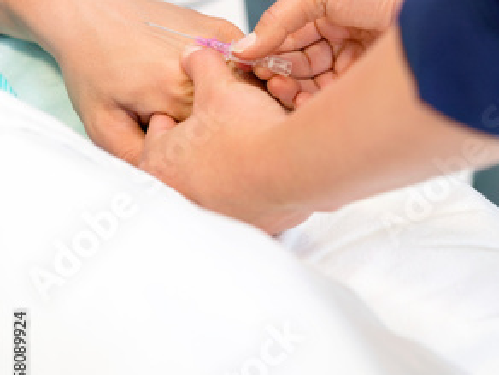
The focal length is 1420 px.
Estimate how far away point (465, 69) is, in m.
0.507
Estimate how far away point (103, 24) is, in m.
0.737
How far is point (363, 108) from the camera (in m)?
0.527
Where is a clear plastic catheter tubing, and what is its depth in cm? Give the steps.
Location: (231, 57)
Opposite edges: (147, 24), (291, 71)
Span in the image = sqrt((291 - 147)^2 + (71 - 24)^2) = 151 px
Actual span: about 7.5 cm
Depth = focal length * actual span / span in the image = 1420 * 7.5 / 151 = 70.5 cm
